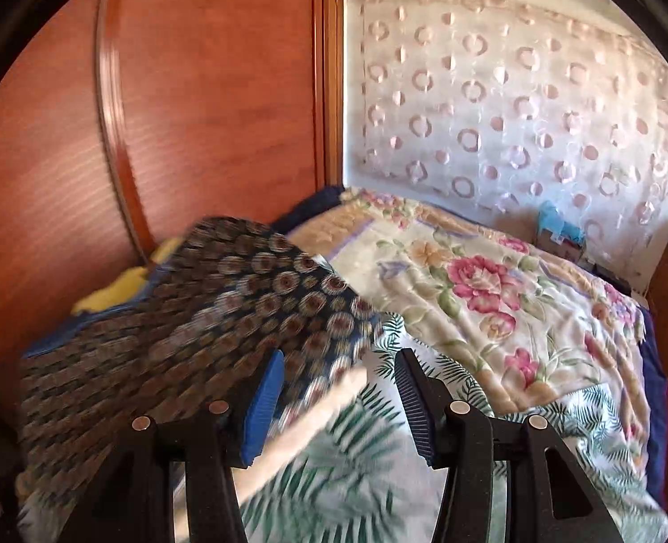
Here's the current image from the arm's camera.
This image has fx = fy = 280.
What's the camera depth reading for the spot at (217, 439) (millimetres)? 59 millimetres
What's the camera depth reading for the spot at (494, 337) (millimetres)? 580 millimetres
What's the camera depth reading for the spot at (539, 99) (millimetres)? 921 millimetres
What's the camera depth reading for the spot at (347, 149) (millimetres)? 1813 millimetres
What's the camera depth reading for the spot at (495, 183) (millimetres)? 1332 millimetres
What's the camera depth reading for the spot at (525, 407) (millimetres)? 419 millimetres
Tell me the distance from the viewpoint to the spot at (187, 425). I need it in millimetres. 64 millimetres
